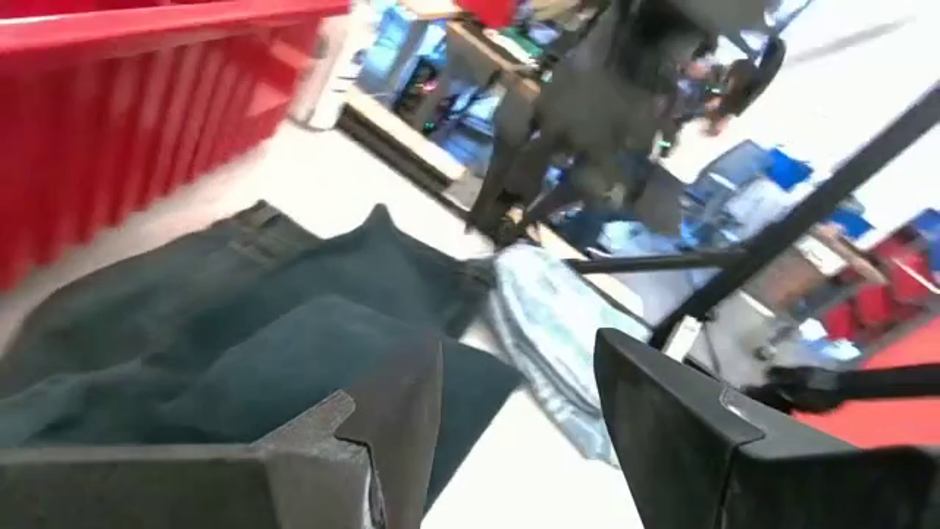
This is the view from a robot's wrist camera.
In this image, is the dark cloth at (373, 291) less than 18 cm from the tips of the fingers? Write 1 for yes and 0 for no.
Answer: 0
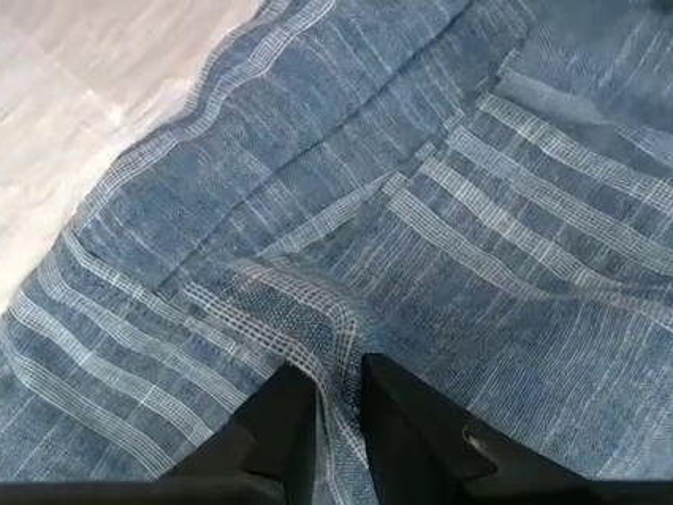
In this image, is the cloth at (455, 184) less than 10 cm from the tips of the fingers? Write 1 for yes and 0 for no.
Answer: 1
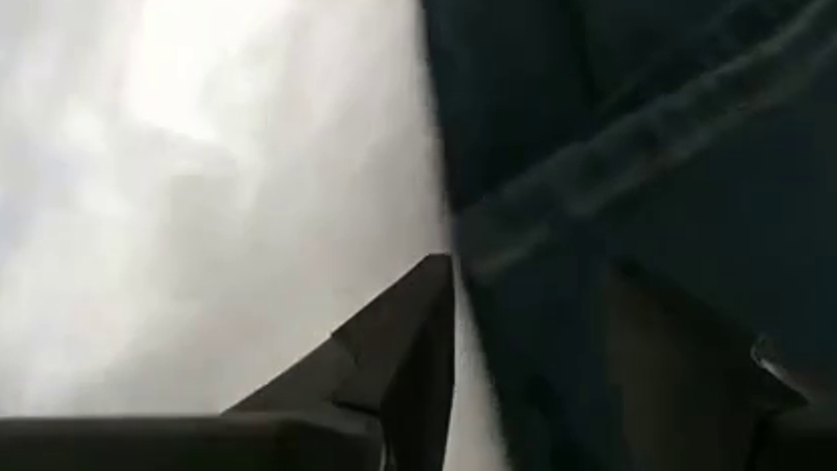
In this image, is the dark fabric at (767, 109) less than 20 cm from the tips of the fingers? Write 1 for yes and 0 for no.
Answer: 1
